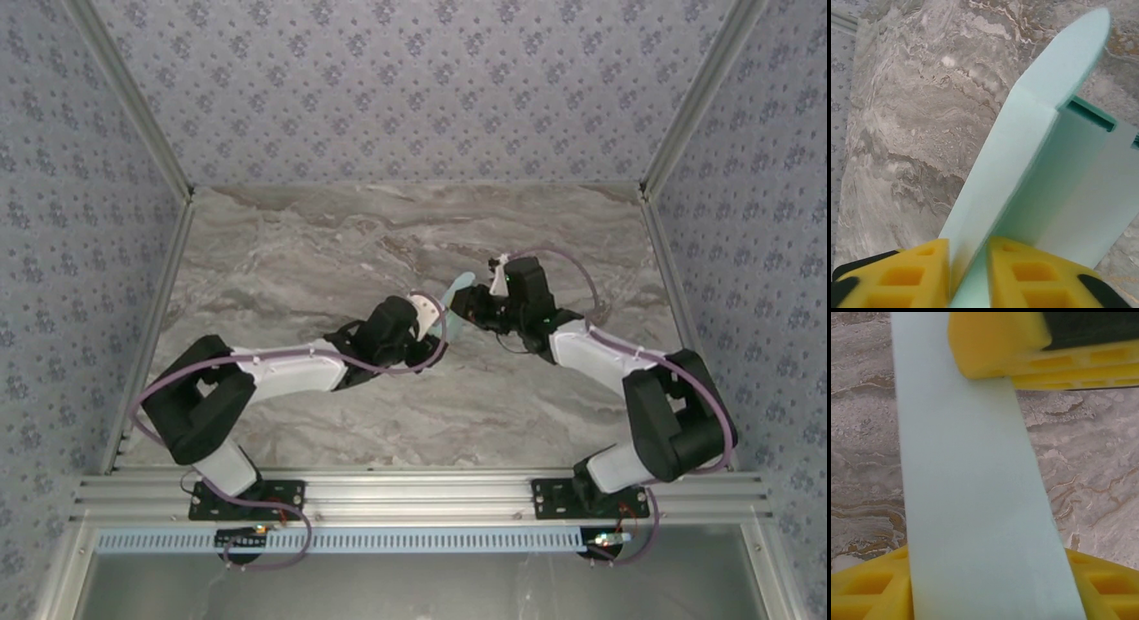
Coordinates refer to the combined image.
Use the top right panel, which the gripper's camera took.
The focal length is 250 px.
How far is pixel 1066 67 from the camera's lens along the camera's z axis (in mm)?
68

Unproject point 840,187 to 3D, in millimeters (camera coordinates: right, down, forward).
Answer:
(-401, 94, 665)

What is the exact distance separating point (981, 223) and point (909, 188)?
298 millimetres

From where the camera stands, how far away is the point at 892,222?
386 millimetres

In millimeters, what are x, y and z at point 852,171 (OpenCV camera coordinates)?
(-306, 39, 555)

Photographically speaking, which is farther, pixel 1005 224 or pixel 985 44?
pixel 985 44

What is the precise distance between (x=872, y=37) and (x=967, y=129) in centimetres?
43.0

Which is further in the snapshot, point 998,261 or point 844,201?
point 844,201

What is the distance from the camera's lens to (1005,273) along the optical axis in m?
0.066

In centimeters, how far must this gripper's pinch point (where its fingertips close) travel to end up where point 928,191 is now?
23.5

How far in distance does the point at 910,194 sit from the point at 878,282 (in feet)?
0.998

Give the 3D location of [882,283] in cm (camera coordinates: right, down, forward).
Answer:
(-2.7, 3.4, 6.3)

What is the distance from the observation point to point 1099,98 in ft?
0.585

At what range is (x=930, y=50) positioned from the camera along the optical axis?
349mm

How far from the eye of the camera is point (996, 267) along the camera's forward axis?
0.228 ft

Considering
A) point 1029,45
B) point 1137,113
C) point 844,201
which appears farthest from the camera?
point 844,201

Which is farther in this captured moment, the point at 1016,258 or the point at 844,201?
the point at 844,201

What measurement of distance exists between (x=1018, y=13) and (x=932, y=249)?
232mm

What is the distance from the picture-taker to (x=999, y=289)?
0.061m

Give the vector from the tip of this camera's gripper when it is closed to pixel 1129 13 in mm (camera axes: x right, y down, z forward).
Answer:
(100, -127, 77)

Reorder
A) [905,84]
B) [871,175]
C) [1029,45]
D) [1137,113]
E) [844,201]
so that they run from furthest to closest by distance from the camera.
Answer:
[844,201]
[871,175]
[905,84]
[1029,45]
[1137,113]

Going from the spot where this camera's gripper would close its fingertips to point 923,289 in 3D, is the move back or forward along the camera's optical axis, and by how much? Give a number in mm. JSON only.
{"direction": "back", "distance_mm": 35}

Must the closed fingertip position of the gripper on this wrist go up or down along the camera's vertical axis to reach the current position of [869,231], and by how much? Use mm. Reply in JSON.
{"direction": "down", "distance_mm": 109}

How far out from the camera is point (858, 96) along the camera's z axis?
570 mm

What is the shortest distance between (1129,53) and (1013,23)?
11.6 cm

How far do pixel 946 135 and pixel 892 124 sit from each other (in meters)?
0.166

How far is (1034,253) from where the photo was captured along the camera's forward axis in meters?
0.077
